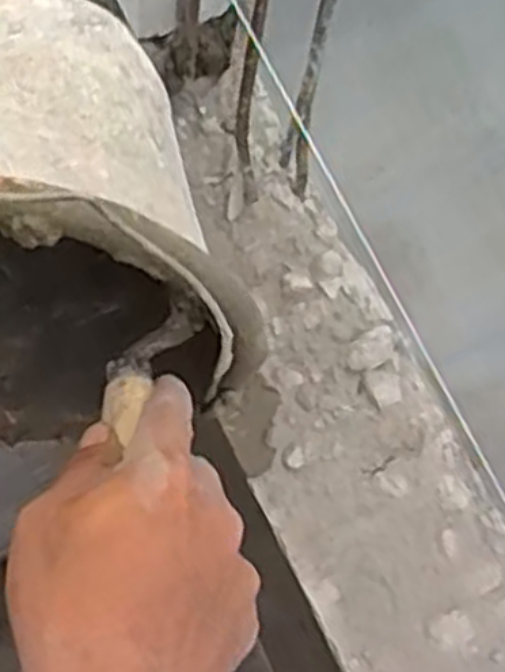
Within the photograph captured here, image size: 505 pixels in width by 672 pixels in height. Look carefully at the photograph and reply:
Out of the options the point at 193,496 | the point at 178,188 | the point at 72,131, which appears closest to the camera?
the point at 193,496

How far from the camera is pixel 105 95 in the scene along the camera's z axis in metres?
0.409

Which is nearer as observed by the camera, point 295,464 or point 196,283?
point 196,283

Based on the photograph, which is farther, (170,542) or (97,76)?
(97,76)

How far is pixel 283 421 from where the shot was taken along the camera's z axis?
0.683m

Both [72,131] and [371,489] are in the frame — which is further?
[371,489]

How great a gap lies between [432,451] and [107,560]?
0.420m

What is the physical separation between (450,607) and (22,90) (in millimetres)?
452

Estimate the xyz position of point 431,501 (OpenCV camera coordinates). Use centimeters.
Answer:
(12.4, 11.7, 67.6)

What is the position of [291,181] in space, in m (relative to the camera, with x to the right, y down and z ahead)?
(0.028, -0.119, 0.749)

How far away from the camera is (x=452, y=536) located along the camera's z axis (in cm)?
66.9

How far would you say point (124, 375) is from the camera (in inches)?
15.97

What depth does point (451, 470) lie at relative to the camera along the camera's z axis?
684 mm

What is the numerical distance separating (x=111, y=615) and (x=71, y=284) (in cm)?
28.3

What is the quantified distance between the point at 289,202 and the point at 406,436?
0.200m

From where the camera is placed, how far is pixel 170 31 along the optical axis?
711 millimetres

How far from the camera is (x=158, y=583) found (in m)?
0.307

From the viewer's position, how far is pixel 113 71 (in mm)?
425

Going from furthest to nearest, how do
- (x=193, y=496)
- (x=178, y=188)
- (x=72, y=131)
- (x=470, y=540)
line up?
(x=470, y=540) > (x=178, y=188) > (x=72, y=131) > (x=193, y=496)

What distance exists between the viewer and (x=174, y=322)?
1.384ft

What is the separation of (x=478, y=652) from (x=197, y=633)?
385 millimetres

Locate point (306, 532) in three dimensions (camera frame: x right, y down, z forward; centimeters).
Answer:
(3.6, 13.7, 65.7)

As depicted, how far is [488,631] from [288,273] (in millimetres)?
287
